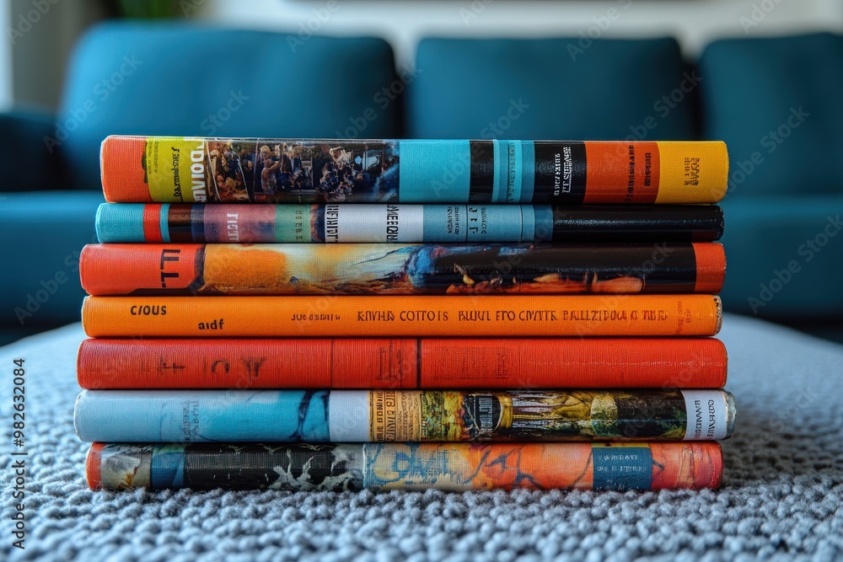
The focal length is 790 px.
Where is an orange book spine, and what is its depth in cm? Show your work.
Pixel: (405, 363)
Opposite edges: (77, 363), (724, 363)
Size in the image = 724 - 77 = 647 px
Actual size ≈ 27.6 cm
Distance = focal length · actual size / size in the image = 790 · 27.6 / 647 = 33.7 cm
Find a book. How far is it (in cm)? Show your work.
Pixel: (402, 414)
Opposite edges: (73, 420), (731, 414)
Size in the image = √((731 - 73)² + (420 - 414)²) = 658 px
Actual size ≈ 27.9 cm
Distance = focal length · actual size / size in the image = 790 · 27.9 / 658 = 33.5 cm
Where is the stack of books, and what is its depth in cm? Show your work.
Pixel: (403, 313)
Opposite edges: (84, 318), (716, 313)
Size in the image = √((716 - 84)² + (318 - 313)²) = 632 px
Actual size ≈ 27.0 cm
Distance = focal length · actual size / size in the image = 790 · 27.0 / 632 = 33.8 cm
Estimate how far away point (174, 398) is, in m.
0.333
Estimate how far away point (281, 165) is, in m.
0.334
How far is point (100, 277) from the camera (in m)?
0.330
